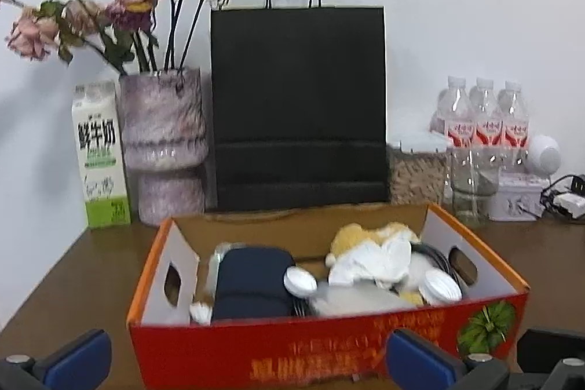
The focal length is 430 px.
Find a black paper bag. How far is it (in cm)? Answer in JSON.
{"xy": [300, 109], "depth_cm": 60.6}
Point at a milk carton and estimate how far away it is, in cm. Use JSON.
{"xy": [99, 157], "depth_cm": 64.9}
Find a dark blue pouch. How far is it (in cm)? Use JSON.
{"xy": [253, 287], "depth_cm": 38.4}
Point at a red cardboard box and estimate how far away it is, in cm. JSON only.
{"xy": [311, 353], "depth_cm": 31.3}
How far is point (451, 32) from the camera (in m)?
0.647
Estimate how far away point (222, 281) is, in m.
0.396
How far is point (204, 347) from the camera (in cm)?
30.8
